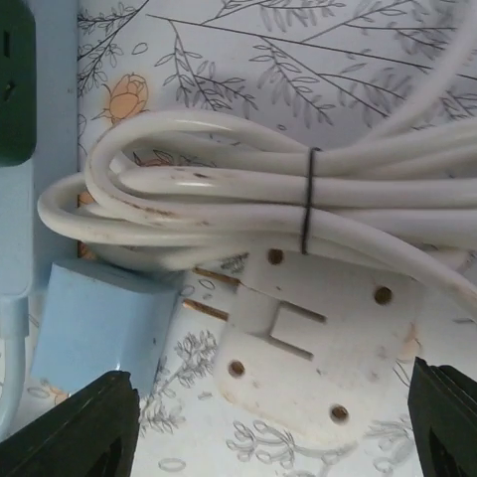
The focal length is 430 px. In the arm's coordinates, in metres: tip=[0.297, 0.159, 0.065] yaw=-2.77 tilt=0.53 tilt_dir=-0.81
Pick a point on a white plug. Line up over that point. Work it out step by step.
White plug: at (318, 348)
Where the gripper would land: (313, 354)
Offset right in the image ≈ 0.002 m
Offset up in the image ≈ 0.002 m
Image right, in the arm's axes = (cos(yaw), sin(yaw)) = (cos(-2.77), sin(-2.77)) = (-0.932, -0.363)
Image up, in the arm's axes = (-sin(yaw), cos(yaw)) = (0.363, -0.932)
Move = offset right · image right + offset up · image up = 0.002 · (-0.932, -0.363) + 0.002 · (0.363, -0.932) = (-0.001, -0.003) m
New position = tip + move = (0.297, 0.159) + (-0.001, -0.003) = (0.296, 0.156) m
Distance to move = √((-0.001)² + (-0.003)²) = 0.003 m
Lined up to begin with (within 0.02 m)? 0.003 < 0.02, so yes
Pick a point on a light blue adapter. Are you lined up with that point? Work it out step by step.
Light blue adapter: at (104, 329)
Where the gripper would land: (313, 354)
Offset right in the image ≈ -0.068 m
Offset up in the image ≈ 0.006 m
Image right, in the arm's axes = (cos(yaw), sin(yaw)) = (cos(-2.77), sin(-2.77)) = (-0.932, -0.363)
Image up, in the arm's axes = (-sin(yaw), cos(yaw)) = (0.363, -0.932)
Move = offset right · image right + offset up · image up = -0.068 · (-0.932, -0.363) + 0.006 · (0.363, -0.932) = (0.066, 0.019) m
New position = tip + move = (0.297, 0.159) + (0.066, 0.019) = (0.363, 0.178) m
Distance to move = √(0.066² + 0.019²) = 0.069 m
Lined up (within 0.02 m)? 0.069 ≥ 0.02, so no
